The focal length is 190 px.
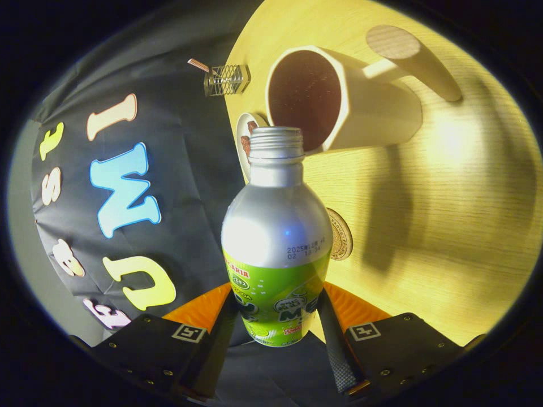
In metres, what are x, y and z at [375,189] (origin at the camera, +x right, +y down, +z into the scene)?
(0.116, -0.020, 0.184)

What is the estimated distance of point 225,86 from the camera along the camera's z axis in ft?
1.298

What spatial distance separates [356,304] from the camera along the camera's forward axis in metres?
0.092

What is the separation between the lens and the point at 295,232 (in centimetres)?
8.1

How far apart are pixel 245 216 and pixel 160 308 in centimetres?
84.3

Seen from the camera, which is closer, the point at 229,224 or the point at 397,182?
the point at 229,224

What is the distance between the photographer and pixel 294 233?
8.0cm

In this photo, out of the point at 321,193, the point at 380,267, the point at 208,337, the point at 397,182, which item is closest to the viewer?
the point at 208,337

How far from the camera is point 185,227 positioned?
60.3cm

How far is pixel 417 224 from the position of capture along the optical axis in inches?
5.60

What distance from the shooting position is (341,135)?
0.074 meters

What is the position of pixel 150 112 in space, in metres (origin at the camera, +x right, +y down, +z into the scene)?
(-0.479, -0.417, 0.524)

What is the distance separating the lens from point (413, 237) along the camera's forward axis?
149 millimetres

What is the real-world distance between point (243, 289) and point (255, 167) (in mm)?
77

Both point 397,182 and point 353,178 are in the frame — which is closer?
point 397,182

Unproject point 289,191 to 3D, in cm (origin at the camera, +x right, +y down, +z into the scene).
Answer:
(0.8, -0.7, 8.6)

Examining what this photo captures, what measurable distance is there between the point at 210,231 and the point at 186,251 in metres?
0.126

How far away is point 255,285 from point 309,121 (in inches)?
5.12

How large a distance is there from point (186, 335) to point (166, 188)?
0.628 m

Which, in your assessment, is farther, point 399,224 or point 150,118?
point 150,118

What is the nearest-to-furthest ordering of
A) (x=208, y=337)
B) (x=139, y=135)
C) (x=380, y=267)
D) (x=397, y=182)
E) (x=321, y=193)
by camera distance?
(x=208, y=337) → (x=397, y=182) → (x=380, y=267) → (x=321, y=193) → (x=139, y=135)

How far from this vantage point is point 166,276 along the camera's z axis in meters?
0.575

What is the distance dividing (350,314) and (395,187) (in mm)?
145
